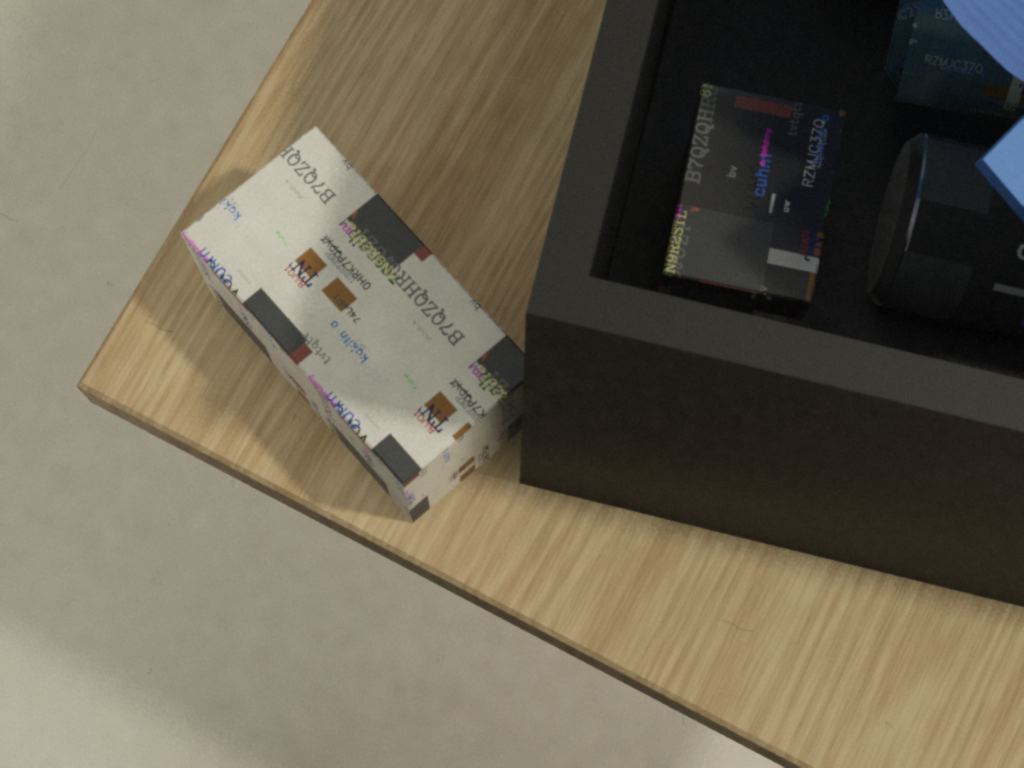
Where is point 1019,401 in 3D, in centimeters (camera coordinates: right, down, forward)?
(13.1, 0.5, 46.0)

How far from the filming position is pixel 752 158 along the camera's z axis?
633 millimetres

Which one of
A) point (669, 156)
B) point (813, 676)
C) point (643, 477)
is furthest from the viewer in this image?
point (669, 156)

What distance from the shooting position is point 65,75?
1446 mm

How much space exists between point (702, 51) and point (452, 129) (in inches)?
4.19

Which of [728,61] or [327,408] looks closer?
[327,408]

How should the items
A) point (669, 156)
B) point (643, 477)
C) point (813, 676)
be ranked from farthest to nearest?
point (669, 156)
point (813, 676)
point (643, 477)

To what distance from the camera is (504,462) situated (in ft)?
2.23

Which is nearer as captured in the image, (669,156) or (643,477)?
(643,477)

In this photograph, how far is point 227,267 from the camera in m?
0.62

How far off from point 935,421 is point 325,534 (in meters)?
0.92

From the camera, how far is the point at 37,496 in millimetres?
1357

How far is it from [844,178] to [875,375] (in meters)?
0.26

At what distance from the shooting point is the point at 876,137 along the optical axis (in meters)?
0.71

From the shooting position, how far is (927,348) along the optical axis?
27.15 inches

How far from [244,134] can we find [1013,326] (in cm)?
30.8

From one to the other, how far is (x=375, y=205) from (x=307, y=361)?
0.202ft

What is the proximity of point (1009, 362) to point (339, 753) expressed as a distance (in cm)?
75.1

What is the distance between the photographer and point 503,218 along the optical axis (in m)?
0.71

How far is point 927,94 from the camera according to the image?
654 mm

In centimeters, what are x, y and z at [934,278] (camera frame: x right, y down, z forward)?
(15.3, -3.8, 64.2)

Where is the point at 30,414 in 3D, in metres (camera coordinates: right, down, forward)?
(-0.372, 0.024, 1.373)

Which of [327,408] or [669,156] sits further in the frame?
[669,156]
